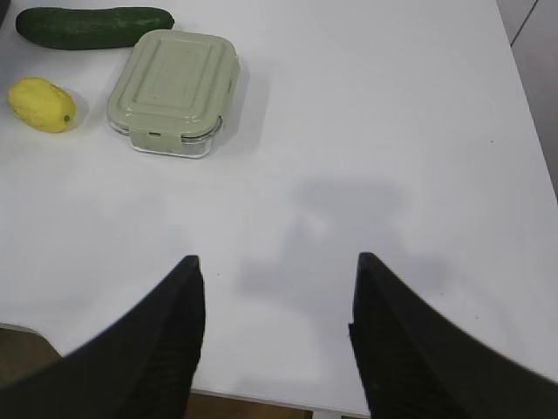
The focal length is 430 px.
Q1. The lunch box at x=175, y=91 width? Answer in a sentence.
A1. The physical width of the lunch box at x=175, y=91 comes out to 10.9 cm.

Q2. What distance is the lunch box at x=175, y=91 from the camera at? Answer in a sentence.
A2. From the lens, the lunch box at x=175, y=91 is about 39.9 cm away.

